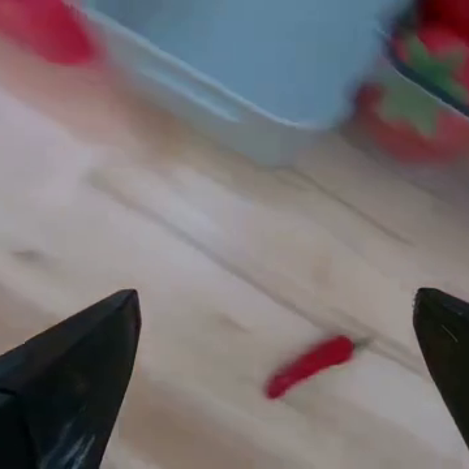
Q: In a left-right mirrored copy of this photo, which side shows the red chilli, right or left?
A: Left.
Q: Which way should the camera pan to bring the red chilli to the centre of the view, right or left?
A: Right.
